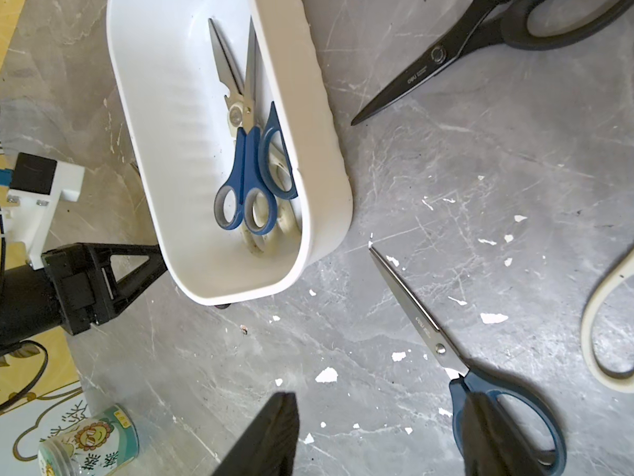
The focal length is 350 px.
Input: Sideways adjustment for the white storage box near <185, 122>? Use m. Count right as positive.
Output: -0.166
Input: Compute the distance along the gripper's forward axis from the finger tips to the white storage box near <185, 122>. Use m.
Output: 0.248
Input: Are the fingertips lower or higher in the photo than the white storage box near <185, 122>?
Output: lower
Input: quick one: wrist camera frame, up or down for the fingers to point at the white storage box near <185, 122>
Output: up
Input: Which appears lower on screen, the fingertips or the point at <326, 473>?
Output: the point at <326, 473>
